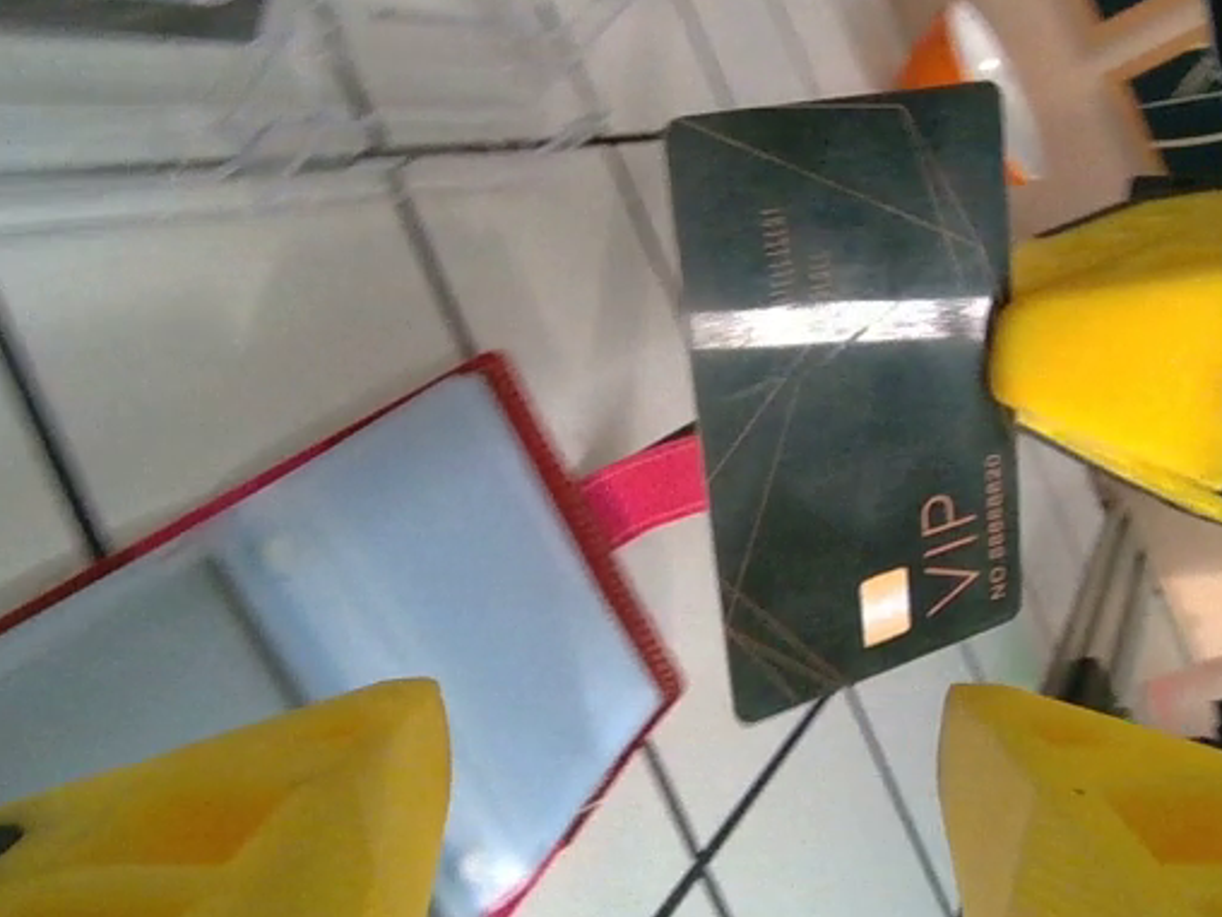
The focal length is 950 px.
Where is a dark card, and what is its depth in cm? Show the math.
Position in the image: (838, 222)
Edge pixels: (831, 103), (890, 667)
Size in the image = √((890 − 831)² + (667 − 103)²) = 567 px
Real size ≈ 8.3 cm
Depth = focal length × real size ÷ size in the image = 950 × 8.3 ÷ 567 = 13.9 cm
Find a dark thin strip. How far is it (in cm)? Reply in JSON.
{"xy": [706, 858], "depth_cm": 24.7}
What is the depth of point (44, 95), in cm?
17.9
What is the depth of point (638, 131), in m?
0.34
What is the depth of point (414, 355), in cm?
22.9
